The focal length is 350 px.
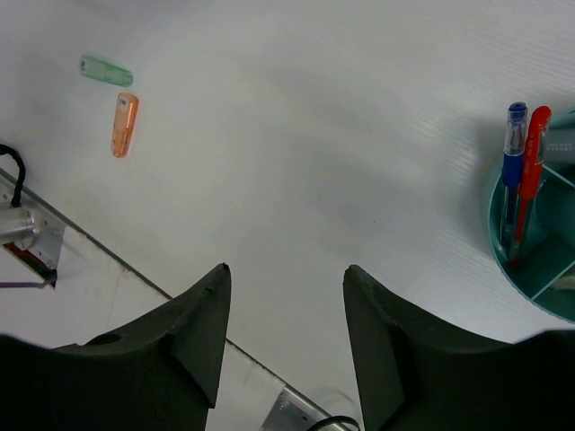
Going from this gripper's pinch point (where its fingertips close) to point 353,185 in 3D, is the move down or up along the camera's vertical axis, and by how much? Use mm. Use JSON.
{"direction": "up", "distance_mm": 57}

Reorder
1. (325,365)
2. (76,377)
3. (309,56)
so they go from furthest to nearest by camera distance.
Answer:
(325,365) > (309,56) > (76,377)

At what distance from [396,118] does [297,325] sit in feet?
0.846

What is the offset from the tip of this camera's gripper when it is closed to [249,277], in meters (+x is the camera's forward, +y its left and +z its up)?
(0.289, 0.053, -0.049)

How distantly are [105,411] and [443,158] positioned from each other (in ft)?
1.099

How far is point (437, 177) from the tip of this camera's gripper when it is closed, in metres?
0.240

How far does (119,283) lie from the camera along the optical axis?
525 millimetres

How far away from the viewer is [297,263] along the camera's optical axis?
0.408 metres

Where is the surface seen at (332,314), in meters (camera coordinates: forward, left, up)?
(0.403, -0.044, -0.108)

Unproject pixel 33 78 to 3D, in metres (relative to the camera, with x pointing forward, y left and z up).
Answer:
(0.520, 0.387, 0.210)

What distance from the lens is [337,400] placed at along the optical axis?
0.422 metres

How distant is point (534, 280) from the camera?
0.246m

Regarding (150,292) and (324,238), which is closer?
(324,238)

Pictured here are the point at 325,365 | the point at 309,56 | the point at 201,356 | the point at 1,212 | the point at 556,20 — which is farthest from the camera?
the point at 1,212

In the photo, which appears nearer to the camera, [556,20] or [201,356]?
[201,356]

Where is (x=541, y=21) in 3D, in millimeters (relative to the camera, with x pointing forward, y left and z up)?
(283, -200, 161)

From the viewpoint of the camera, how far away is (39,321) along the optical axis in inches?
24.40

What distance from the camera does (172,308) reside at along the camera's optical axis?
96 millimetres

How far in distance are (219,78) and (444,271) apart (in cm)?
32.1

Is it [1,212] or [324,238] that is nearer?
[324,238]

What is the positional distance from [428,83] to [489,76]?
5.0 centimetres

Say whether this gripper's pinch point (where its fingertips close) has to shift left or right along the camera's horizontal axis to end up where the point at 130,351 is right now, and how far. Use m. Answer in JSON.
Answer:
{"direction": "left", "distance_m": 0.025}

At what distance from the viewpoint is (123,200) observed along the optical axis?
0.495m

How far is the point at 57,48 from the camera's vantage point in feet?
1.610

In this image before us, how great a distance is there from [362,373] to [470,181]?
10.59 inches

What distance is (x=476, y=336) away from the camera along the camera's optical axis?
7.8cm

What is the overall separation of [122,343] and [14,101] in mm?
657
